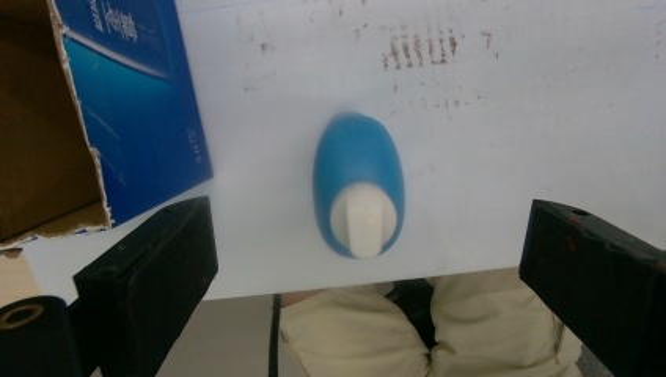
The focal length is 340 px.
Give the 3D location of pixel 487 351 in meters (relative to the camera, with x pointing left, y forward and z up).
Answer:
(-0.225, 0.493, -0.235)

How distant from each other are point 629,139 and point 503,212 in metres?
0.14

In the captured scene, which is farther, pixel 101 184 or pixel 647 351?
pixel 101 184

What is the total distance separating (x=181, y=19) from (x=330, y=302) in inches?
16.61

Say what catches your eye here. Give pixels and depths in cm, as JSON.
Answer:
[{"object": "open blue cardboard box", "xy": [134, 101], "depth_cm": 22.4}, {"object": "white sheet", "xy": [509, 118], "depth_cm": 33.6}]

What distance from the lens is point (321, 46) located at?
1.046ft

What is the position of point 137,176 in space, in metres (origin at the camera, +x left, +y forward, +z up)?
(0.126, 0.218, 0.008)

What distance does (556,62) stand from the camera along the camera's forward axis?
0.32 m

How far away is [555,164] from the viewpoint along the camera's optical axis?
34.7 centimetres

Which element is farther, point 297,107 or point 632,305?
point 297,107

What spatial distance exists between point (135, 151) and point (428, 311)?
563mm

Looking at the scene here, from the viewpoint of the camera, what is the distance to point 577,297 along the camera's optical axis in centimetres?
7.9

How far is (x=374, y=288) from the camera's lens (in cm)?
58.4

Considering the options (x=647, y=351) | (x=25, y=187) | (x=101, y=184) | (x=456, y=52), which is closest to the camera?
(x=647, y=351)

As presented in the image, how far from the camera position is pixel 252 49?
0.32m

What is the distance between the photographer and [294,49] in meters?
0.32

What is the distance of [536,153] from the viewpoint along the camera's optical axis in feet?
1.13

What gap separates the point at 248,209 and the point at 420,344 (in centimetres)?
39.8
